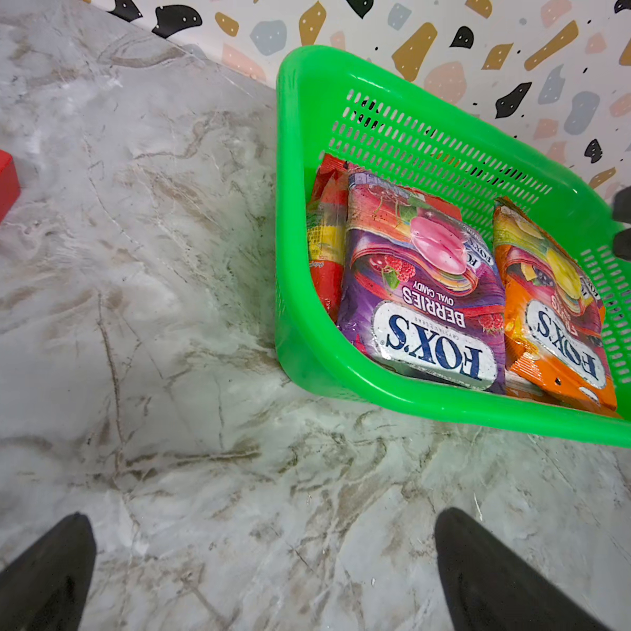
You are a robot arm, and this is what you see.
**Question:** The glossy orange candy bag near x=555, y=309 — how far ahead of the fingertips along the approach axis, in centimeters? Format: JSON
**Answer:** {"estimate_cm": 17.9}

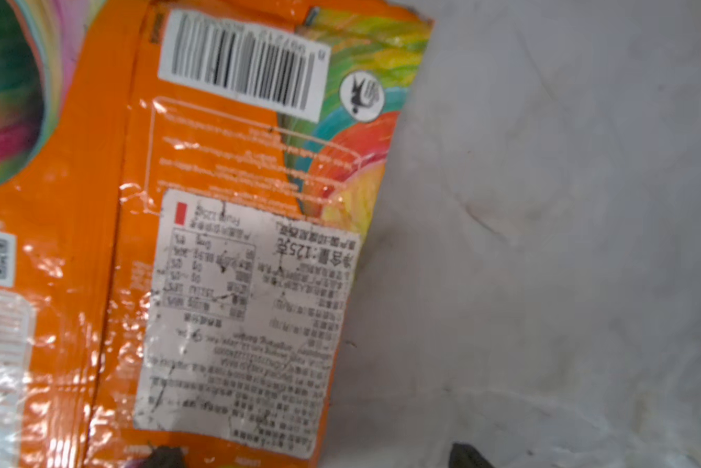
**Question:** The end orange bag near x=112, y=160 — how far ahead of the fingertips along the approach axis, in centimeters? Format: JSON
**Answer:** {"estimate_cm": 1.8}

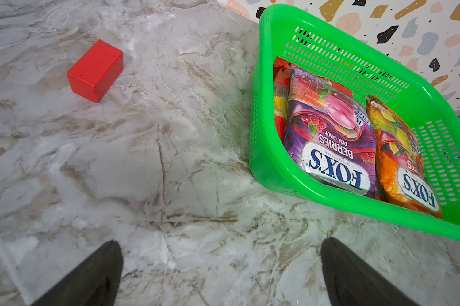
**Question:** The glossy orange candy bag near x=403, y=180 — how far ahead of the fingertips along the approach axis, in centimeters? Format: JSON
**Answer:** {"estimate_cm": 13.2}

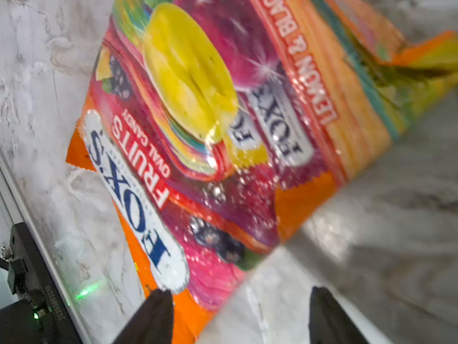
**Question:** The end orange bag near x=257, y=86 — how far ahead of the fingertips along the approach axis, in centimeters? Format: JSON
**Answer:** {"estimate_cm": 2.5}

